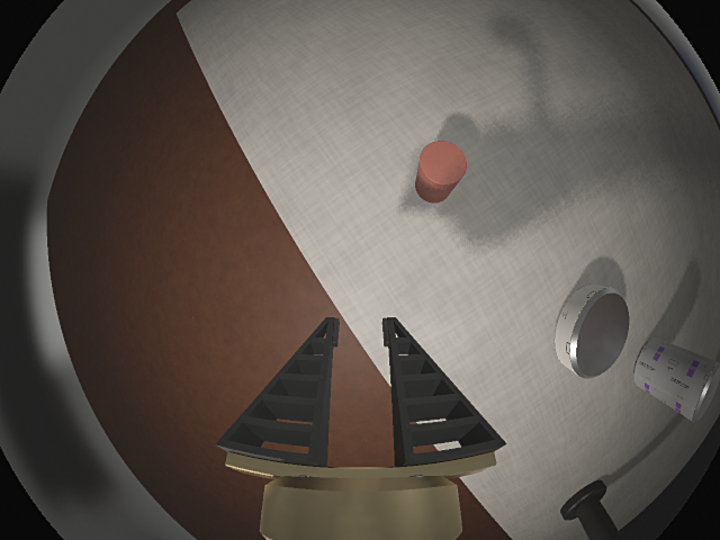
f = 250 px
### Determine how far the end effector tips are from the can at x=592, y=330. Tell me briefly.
Close to 196 millimeters.

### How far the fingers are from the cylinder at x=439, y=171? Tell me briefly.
About 99 millimeters straight-line.

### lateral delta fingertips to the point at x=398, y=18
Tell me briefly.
I'd say 45 millimeters to the right.

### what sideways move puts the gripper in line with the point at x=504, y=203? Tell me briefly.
About 122 millimeters to the right.

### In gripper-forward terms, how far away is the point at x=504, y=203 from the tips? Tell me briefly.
Around 92 millimeters forward.

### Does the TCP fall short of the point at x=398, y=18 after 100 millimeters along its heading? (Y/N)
Y

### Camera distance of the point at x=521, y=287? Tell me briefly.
183 millimeters or so.

